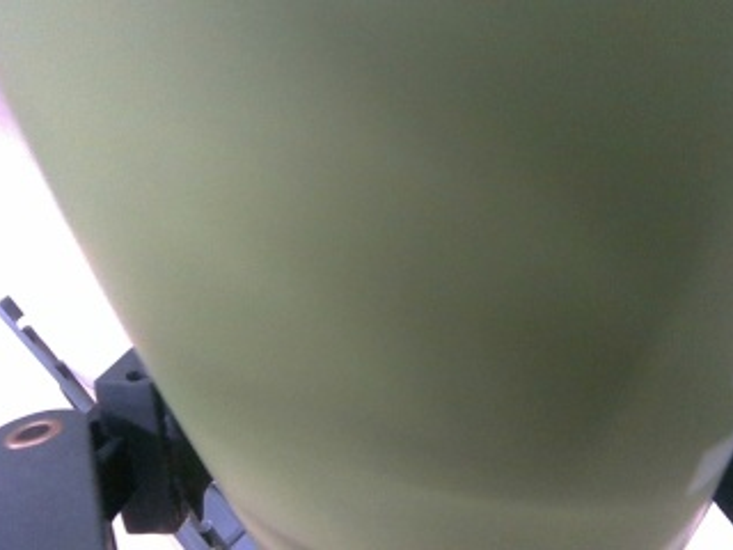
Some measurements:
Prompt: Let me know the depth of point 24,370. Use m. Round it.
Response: 0.31

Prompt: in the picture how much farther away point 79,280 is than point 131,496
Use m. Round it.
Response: 0.04

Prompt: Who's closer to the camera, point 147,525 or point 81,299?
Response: point 147,525

